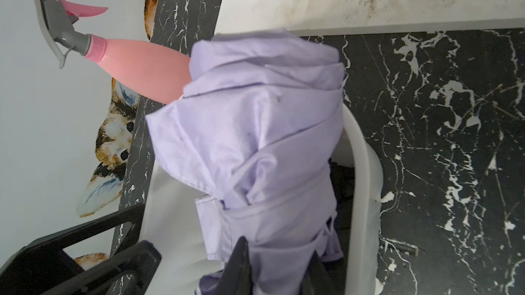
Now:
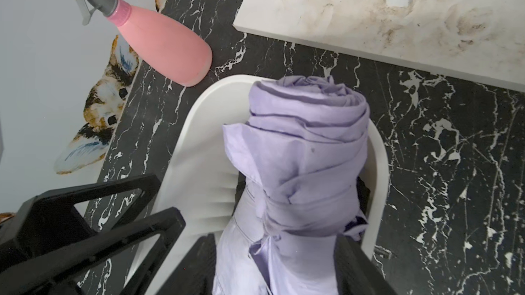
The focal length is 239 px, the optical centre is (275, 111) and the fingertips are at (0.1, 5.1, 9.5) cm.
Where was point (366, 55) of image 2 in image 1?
[352, 30]
